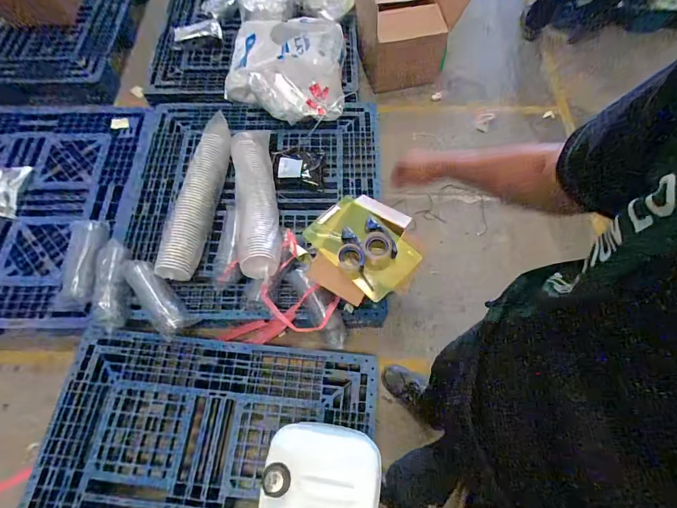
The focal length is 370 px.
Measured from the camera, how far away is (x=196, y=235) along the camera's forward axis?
1470 mm

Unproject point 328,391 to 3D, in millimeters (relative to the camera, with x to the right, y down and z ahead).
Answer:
(-34, 469, 1262)

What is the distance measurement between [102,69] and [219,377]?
1.690 meters

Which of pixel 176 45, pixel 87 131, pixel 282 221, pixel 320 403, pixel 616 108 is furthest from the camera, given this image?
pixel 176 45

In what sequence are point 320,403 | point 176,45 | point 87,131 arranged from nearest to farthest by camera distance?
point 320,403 → point 87,131 → point 176,45

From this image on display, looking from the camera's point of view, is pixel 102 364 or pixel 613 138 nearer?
pixel 613 138

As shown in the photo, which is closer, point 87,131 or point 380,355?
point 380,355

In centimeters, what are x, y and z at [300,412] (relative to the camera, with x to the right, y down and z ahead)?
(-12.8, 53.2, 124.5)

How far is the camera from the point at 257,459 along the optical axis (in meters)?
1.198

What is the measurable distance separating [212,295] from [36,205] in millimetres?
922

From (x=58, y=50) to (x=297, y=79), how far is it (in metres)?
1.253

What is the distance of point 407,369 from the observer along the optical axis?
1.391 meters

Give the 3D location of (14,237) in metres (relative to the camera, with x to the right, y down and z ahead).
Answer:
(-1.309, -0.066, 1.498)

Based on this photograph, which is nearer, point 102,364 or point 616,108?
point 616,108

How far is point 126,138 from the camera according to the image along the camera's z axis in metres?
1.730

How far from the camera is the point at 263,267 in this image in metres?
1.270

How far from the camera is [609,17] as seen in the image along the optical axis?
194.6cm

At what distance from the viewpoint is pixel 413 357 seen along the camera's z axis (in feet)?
4.612

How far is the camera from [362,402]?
125.4cm

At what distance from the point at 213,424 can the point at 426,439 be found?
73.1 cm

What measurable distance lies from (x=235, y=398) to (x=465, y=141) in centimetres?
152.9

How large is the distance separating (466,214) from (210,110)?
130.0cm

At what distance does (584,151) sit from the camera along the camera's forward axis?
1.239 ft
